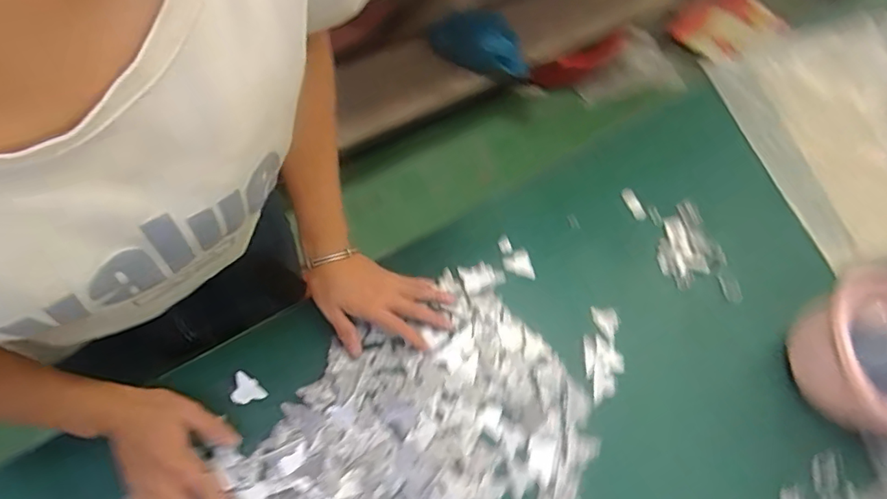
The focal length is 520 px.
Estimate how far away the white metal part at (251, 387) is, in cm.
51.8
